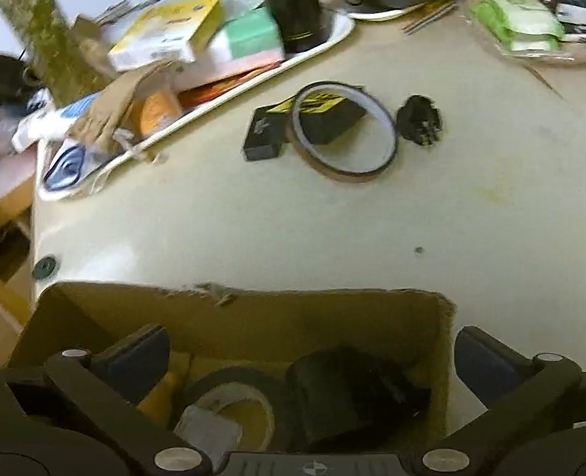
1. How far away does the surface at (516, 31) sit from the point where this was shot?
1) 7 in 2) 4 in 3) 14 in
3
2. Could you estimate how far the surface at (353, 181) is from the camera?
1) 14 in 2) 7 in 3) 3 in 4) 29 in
1
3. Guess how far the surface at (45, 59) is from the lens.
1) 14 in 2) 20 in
2
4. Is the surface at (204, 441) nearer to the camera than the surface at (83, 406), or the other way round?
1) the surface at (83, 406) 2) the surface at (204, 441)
1
